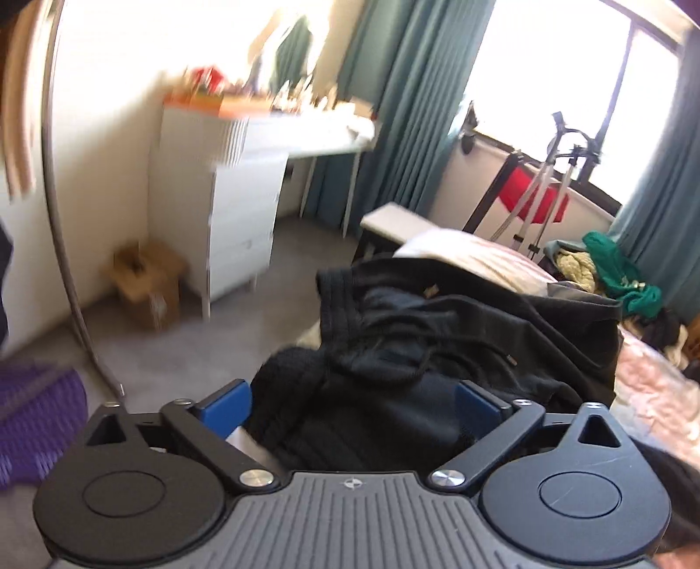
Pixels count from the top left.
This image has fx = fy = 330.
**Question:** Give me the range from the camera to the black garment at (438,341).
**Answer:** ~37.7 cm

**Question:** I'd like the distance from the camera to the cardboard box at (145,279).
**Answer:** ~100.2 cm

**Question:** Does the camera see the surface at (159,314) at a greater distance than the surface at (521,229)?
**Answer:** no

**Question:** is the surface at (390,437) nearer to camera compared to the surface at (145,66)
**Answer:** yes

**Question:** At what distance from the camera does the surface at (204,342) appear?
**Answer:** ~114.4 cm

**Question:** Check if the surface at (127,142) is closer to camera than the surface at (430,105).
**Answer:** yes

